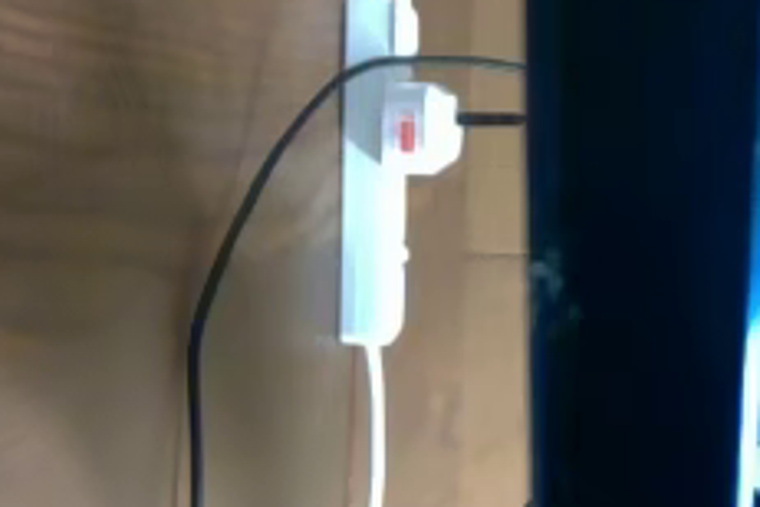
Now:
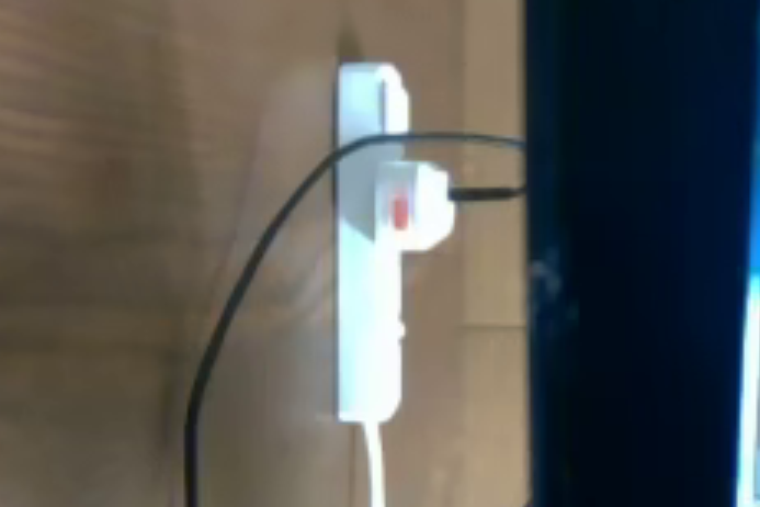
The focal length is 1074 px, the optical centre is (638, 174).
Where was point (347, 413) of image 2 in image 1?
[349, 335]
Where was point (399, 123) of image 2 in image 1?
[408, 44]
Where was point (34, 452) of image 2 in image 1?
[36, 363]
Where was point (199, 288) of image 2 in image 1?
[205, 203]
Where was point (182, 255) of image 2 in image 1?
[188, 169]
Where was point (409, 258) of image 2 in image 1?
[414, 182]
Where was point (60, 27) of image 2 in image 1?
out of view
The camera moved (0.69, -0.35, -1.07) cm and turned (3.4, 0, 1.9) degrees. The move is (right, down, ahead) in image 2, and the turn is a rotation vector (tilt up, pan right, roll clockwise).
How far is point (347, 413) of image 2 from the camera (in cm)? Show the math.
Same point in image 1: (349, 335)
Lens distortion: small
Corrected for the turn = (349, 335) rotated by (-3.4, 0, -1.9) degrees = (352, 410)
Parallax in x = 352 - 347 = 5 px, too small to triangulate
Depth ≈ 60.7 cm
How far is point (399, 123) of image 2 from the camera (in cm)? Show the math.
Same point in image 1: (408, 44)
Lens distortion: small
Corrected for the turn = (408, 44) rotated by (-3.4, 0, -1.9) degrees = (406, 116)
Parallax in x = 406 - 399 = 7 px, too small to triangulate
Depth ≈ 62.9 cm
